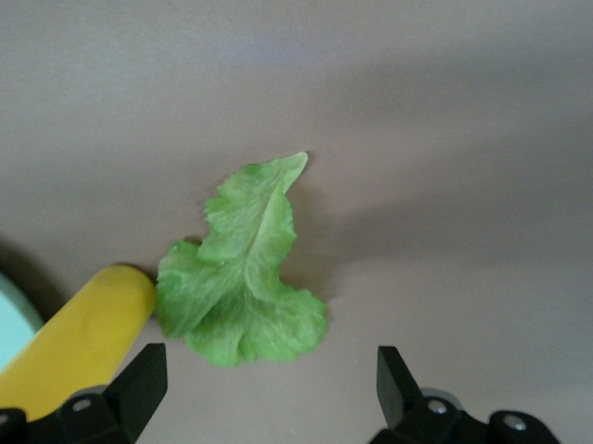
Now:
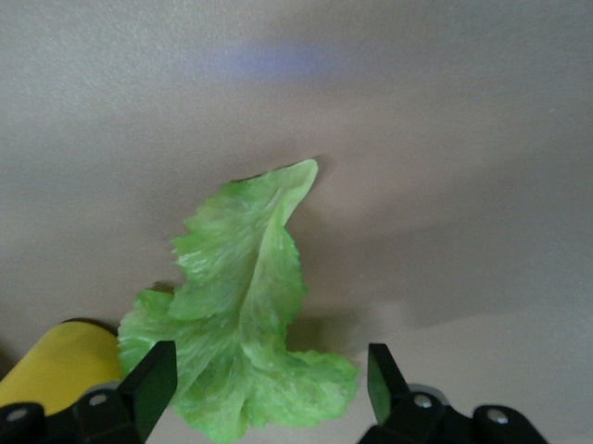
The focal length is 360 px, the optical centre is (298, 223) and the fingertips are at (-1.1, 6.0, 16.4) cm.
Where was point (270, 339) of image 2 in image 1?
[268, 275]
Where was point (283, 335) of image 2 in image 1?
[278, 271]
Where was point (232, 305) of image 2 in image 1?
[241, 252]
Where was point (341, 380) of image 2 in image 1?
[316, 319]
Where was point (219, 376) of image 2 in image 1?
[224, 312]
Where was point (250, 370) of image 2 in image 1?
[249, 307]
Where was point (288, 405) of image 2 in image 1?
[275, 338]
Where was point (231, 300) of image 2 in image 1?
[241, 248]
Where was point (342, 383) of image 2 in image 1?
[316, 321]
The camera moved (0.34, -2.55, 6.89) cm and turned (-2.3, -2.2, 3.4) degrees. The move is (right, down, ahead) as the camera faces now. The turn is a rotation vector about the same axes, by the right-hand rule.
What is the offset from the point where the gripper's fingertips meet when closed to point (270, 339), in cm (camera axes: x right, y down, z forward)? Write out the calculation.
In image 1: (268, 275)
Lens distortion: small
Without the rotation = (268, 275) rotated by (2.3, 2.2, -3.4) degrees = (285, 261)
Disparity in y = 261 - 339 = -78 px
Pixels from centre = 261 - 223 = 38 px
Depth = (focal length × move down - pixels from centre × move ahead) / disparity = (360 × (-2.55) - 38 × 6.89) / (-78) = (-918 - 261.82) / (-78) = -1179.82 / (-78) = 15.1 cm
Right of the camera = (x - centre x) × depth / focal length = (270 - 298) × 15.1 / 360 = -1.2 cm
Down from the camera = (y - centre y) × depth / focal length = (339 - 223) × 15.1 / 360 = 4.9 cm
Offset = (right, down, depth) - fingertips = (-1.2, 4.9, 15.1) - (-1.1, 6.0, 16.4) = (-0.1, -1.1, -1.3) cm
Between the fingers? maybe
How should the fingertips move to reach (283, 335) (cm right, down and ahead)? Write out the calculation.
In image 1: (278, 271)
Lens distortion: small
Without the rotation = (278, 271) rotated by (2.3, 2.2, -3.4) degrees = (294, 257)
Disparity in y = 257 - 335 = -78 px
Pixels from centre = 257 - 223 = 34 px
Depth = (focal length × move down - pixels from centre × move ahead) / disparity = (360 × (-2.55) - 34 × 6.89) / (-78) = (-918 - 234.26) / (-78) = -1152.26 / (-78) = 14.8 cm
Right of the camera = (x - centre x) × depth / focal length = (283 - 298) × 14.8 / 360 = -0.6 cm
Down from the camera = (y - centre y) × depth / focal length = (335 - 223) × 14.8 / 360 = 4.6 cm
Offset = (right, down, depth) - fingertips = (-0.6, 4.6, 14.8) - (-1.1, 6.0, 16.4) = (0.5, -1.4, -1.6) cm
Between the fingers? maybe
